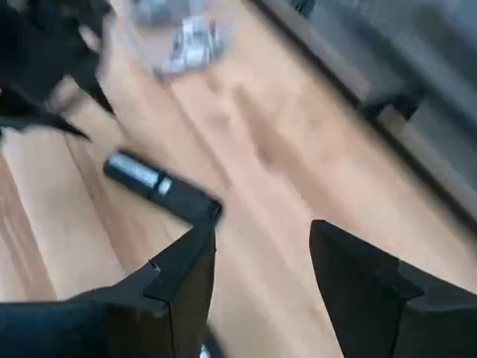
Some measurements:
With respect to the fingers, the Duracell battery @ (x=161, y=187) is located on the left.
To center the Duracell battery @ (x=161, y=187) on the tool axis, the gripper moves 9.3 cm left and 7.8 cm down.
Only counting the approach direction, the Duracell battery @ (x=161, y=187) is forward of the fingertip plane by 23.5 cm.
